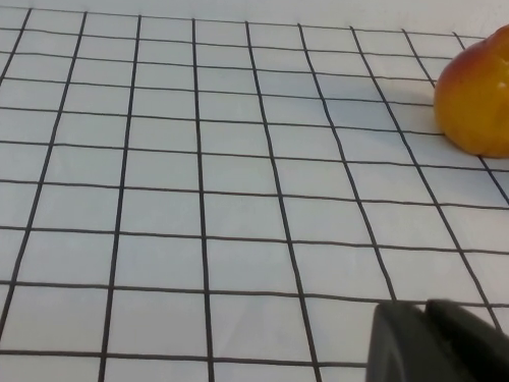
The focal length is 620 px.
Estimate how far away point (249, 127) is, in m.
0.429
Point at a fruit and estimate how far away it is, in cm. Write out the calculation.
Location: (471, 91)
Edges: (471, 46), (471, 153)
Size in the image = 153 - 46 = 107 px
Actual size ≈ 7.0 cm
Depth = focal length · actual size / size in the image = 620 · 7.0 / 107 = 40.6 cm
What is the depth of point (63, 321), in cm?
29.1
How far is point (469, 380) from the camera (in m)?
0.086
